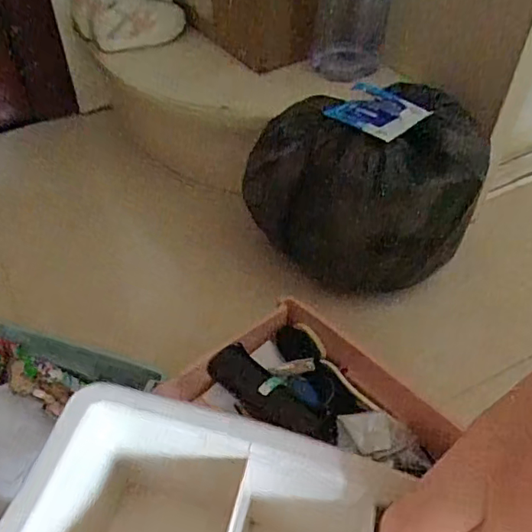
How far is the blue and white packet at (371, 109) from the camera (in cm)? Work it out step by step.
Opposite edges: (323, 110), (431, 114)
Actual span ~ 11.1 cm
Span in pixels = sqrt((431 - 323)**2 + (114 - 110)**2) = 108 px
Focal length ~ 540 px
Distance from the camera = focal length * actual span / span in pixels = 540 * 11.1 / 108 = 55.5 cm
